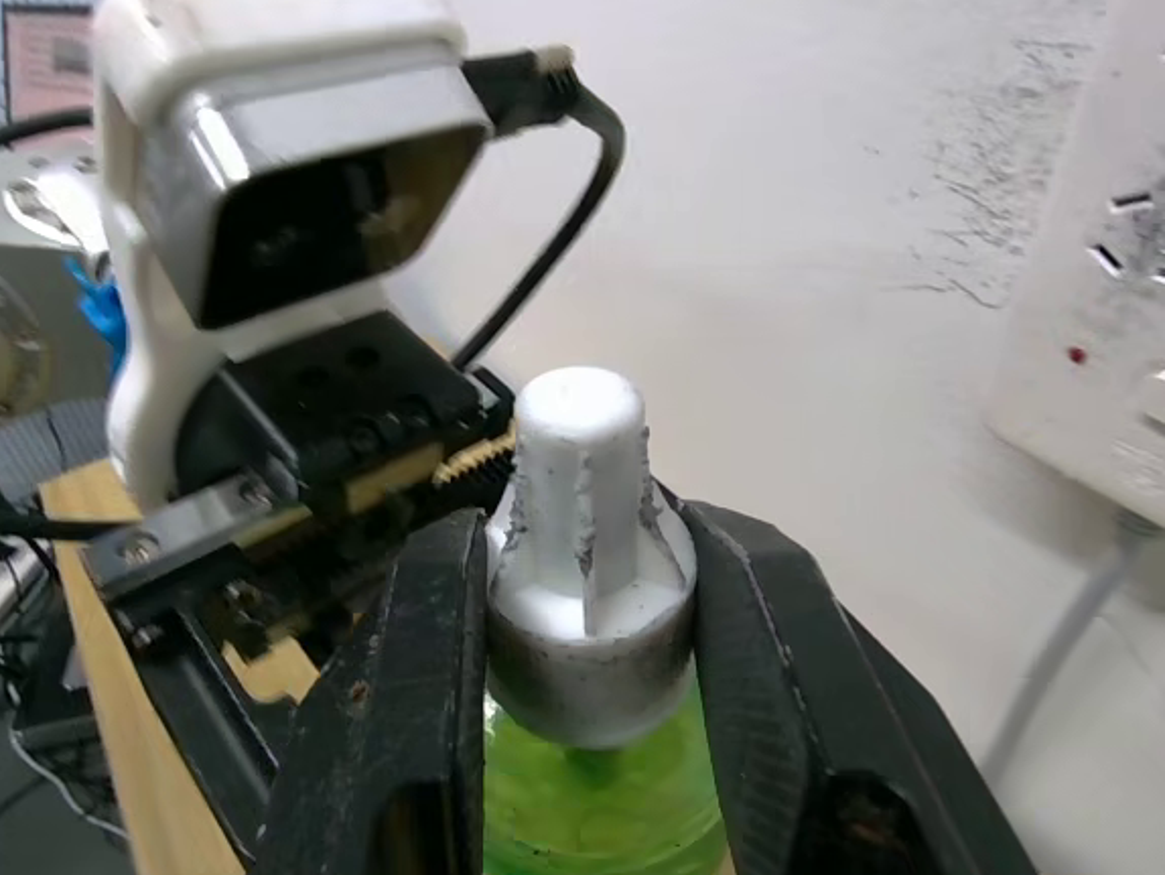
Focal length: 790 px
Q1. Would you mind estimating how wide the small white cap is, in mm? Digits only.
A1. 23

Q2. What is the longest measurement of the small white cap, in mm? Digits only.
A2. 45

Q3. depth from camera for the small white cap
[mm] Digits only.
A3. 83

